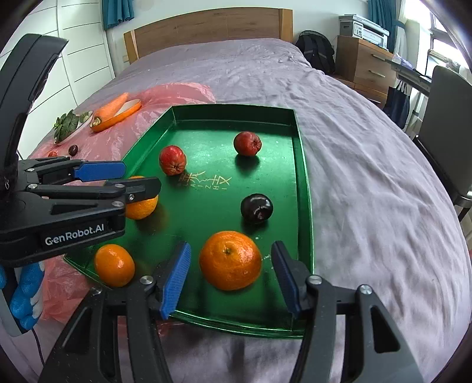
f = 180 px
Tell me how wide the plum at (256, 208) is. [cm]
3 centimeters
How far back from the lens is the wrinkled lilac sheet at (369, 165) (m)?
0.19 meters
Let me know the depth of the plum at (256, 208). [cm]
16 centimeters
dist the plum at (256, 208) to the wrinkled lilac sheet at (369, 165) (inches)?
7 inches
